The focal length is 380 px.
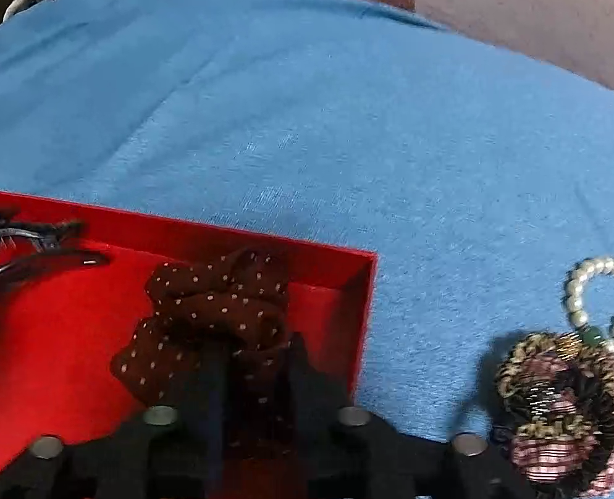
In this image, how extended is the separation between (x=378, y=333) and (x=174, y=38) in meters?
0.322

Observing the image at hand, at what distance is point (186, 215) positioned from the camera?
7.98 inches

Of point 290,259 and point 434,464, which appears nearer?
point 434,464

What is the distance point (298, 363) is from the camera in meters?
0.100

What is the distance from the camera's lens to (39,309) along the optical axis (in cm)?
16.6

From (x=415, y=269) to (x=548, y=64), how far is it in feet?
1.005

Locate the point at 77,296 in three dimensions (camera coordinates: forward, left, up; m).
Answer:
(0.172, 0.119, -0.026)

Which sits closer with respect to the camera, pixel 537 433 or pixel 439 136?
pixel 537 433

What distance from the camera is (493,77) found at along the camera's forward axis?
0.277 meters

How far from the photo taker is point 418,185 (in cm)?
21.2

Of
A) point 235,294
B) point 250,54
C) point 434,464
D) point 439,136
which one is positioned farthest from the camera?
point 250,54

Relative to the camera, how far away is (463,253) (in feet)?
0.616

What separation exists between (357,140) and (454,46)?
18.3 cm

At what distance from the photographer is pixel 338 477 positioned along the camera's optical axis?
6.5cm

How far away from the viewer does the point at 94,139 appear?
0.790ft

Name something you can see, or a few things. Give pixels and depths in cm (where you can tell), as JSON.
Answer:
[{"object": "hair clip", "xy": [16, 250]}, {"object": "tray", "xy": [166, 226], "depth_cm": 16.2}, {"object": "pearl bracelet", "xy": [609, 306]}, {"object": "dark red dotted scrunchie", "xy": [221, 306], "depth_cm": 10.8}]

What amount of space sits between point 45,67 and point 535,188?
18.55 inches

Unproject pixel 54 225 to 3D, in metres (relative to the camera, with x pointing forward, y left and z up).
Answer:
(0.162, 0.127, 0.012)
